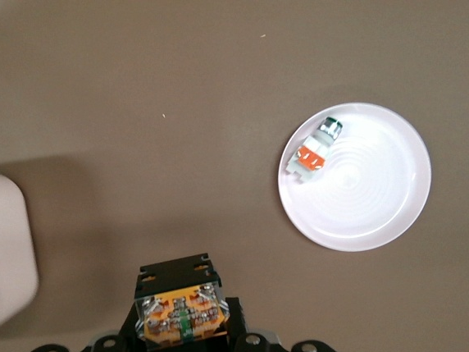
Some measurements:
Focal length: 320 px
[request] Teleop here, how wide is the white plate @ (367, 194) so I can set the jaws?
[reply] To fit around the white plate @ (367, 194), the fingers should spread 18.8 cm.
